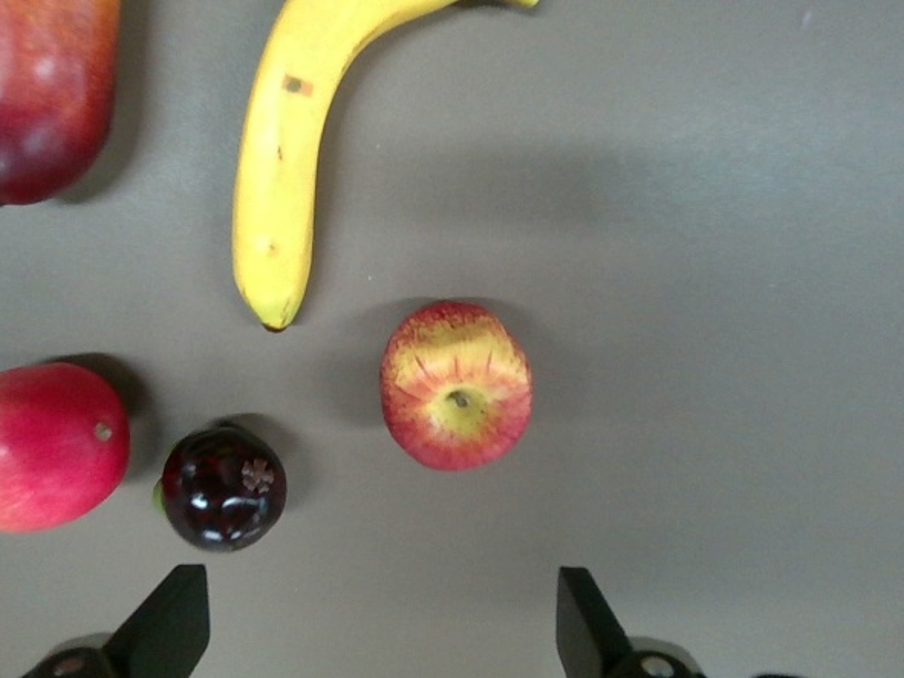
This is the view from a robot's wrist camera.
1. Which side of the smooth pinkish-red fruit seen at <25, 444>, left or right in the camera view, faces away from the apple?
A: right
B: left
B: left
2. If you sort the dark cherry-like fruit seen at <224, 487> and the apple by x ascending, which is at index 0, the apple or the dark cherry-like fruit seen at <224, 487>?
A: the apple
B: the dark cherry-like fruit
B: the dark cherry-like fruit
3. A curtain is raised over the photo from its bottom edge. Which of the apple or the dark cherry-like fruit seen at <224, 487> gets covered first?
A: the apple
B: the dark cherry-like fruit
B: the dark cherry-like fruit
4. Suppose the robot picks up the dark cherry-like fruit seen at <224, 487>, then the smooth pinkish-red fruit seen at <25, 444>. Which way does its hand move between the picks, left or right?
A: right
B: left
B: left
